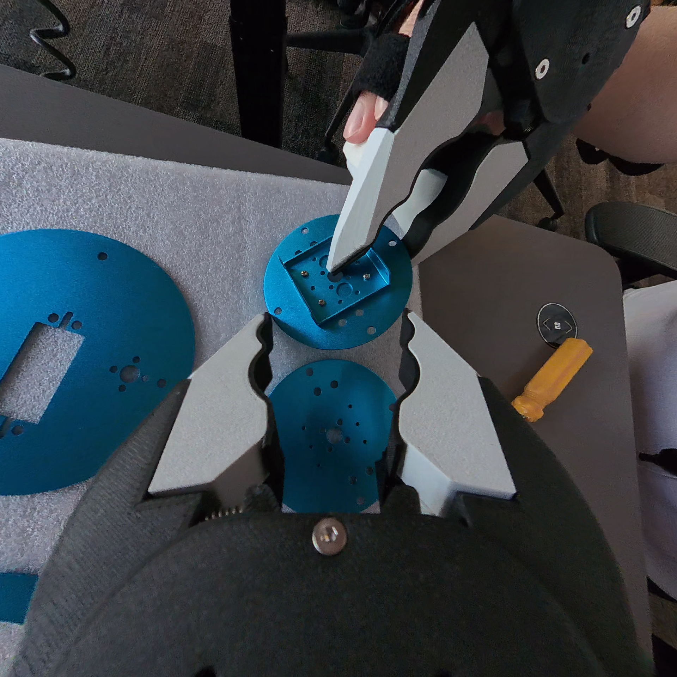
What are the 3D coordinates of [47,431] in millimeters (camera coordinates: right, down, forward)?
(-126, 40, 123)

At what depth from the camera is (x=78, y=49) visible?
88.1 centimetres

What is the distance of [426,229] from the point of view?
146 millimetres

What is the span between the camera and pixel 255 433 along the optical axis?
7.3cm

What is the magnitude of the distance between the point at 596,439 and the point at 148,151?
334mm

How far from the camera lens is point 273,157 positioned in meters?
0.178

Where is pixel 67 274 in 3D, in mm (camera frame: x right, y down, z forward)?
(-130, -31, 136)

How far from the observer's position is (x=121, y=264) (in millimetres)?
142

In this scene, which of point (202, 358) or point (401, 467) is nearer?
point (401, 467)

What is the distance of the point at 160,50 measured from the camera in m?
0.945

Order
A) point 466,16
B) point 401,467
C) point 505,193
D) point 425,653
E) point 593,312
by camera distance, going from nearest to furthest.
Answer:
point 425,653
point 401,467
point 466,16
point 505,193
point 593,312

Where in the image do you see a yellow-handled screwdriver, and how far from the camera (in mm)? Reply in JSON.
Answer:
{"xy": [549, 381], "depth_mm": 175}

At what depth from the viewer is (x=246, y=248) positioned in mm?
161

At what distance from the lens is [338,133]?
1.041 m

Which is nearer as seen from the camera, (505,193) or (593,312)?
(505,193)

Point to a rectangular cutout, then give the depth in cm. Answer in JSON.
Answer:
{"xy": [44, 374], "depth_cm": 12.8}

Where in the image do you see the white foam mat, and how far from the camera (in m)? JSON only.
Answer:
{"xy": [146, 205], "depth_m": 0.153}

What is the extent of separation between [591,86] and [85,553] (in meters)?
0.227

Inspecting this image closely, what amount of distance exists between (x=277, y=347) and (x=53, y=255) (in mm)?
114

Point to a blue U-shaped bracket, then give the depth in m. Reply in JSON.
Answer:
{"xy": [340, 293], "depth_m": 0.148}

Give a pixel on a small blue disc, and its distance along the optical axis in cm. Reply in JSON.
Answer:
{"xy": [326, 339], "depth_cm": 14.2}

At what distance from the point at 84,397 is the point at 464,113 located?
0.668 feet
